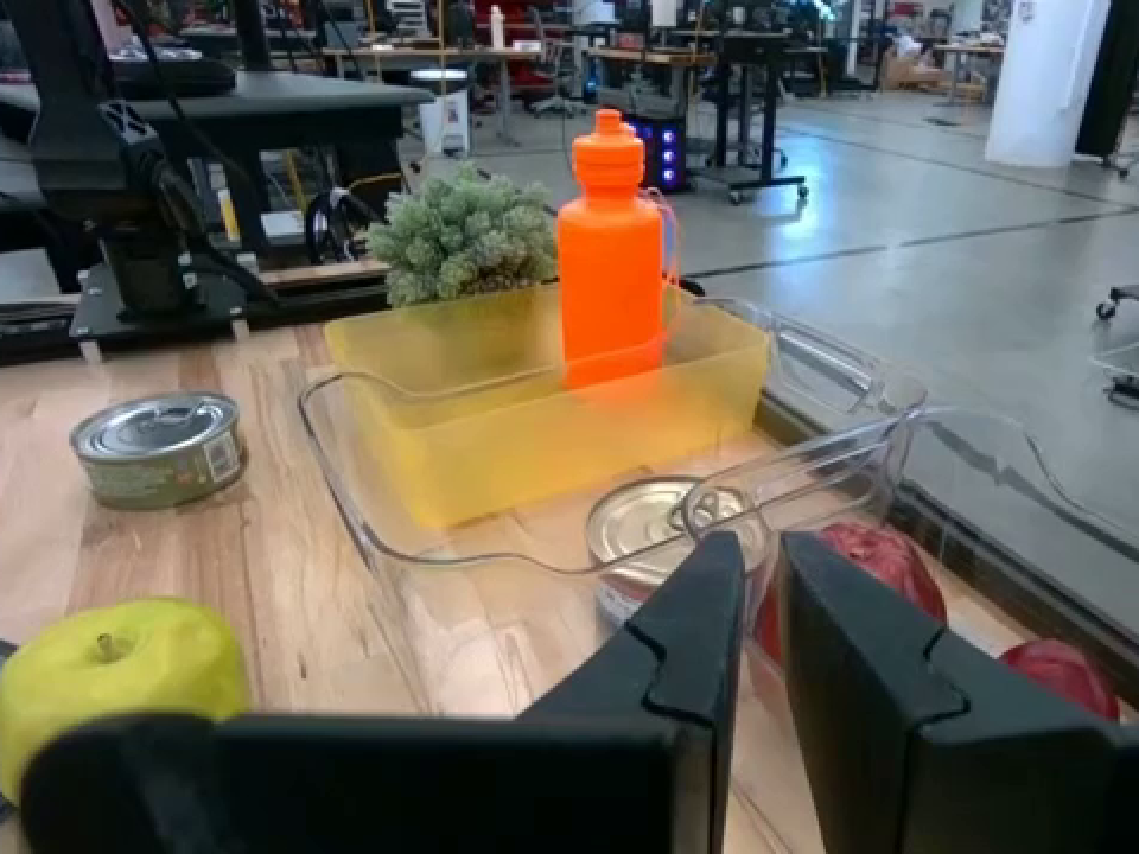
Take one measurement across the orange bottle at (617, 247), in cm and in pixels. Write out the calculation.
Physical span ≈ 7.0 cm
Edges: (558, 247), (660, 247)
Apparent span = 660 − 558 = 102 px
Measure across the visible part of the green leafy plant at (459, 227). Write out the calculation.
Physical span ≈ 8.7 cm
Edges: (452, 178), (469, 293)
Apparent span = √((469 − 452)² + (293 − 178)²) = 116 px
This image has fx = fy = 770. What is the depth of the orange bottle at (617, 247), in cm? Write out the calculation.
Distance = focal length × physical span ÷ apparent span = 770 × 7.0 ÷ 102 = 52.8 cm
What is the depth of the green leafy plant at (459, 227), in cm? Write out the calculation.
Distance = focal length × physical span ÷ apparent span = 770 × 8.7 ÷ 116 = 57.7 cm
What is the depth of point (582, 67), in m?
5.781
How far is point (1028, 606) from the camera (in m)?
0.374
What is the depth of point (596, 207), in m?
0.513
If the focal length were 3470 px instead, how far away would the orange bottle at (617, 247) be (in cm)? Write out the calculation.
Distance = focal length × physical span ÷ apparent span = 3470 × 7.0 ÷ 102 = 238.1 cm
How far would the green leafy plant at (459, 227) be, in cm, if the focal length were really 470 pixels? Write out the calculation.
Distance = focal length × physical span ÷ apparent span = 470 × 8.7 ÷ 116 = 35.2 cm
